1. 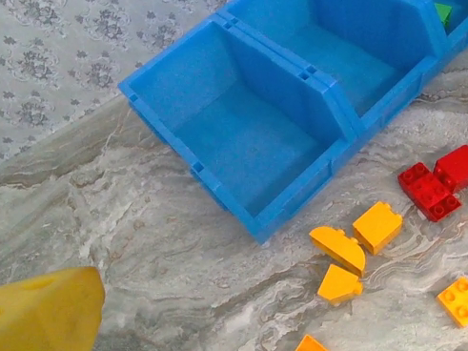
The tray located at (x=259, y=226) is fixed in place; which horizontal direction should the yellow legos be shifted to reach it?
left
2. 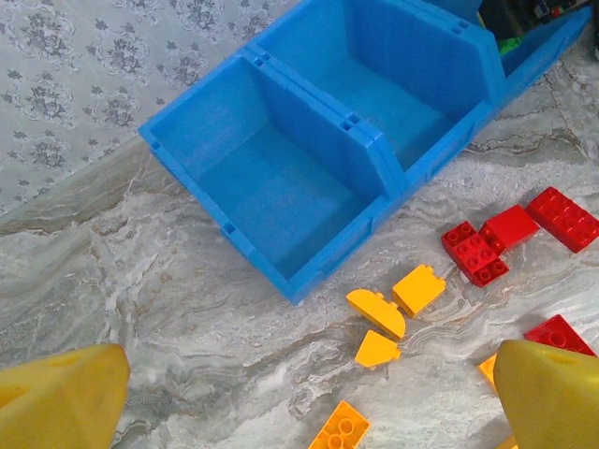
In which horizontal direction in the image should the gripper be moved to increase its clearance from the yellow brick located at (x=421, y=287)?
left
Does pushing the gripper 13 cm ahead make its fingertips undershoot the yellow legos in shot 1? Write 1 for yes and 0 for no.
1
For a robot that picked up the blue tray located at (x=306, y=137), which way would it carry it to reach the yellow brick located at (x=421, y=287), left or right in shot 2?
right
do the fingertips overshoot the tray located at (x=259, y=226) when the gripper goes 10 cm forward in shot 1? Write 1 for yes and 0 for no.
0
